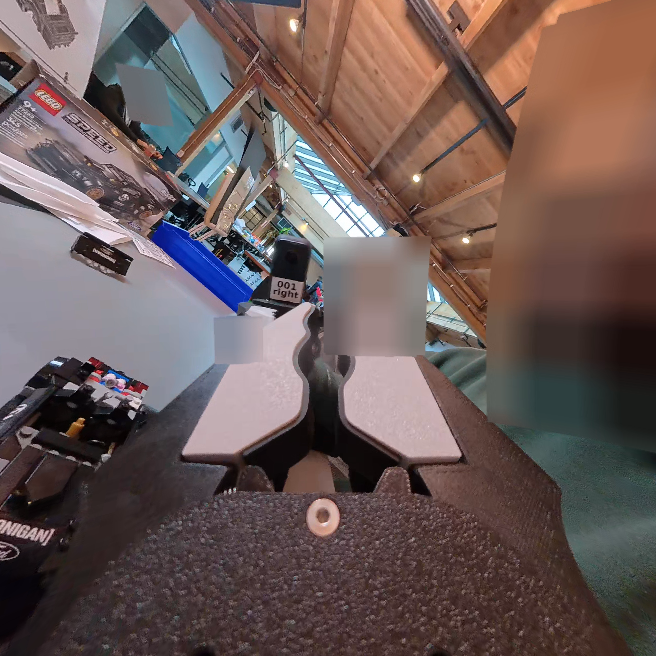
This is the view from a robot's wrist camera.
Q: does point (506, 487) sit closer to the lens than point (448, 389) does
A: yes
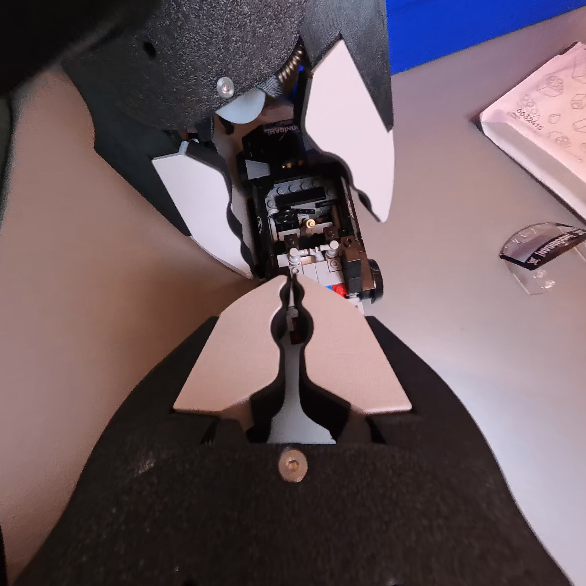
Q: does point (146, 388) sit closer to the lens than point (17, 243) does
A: yes
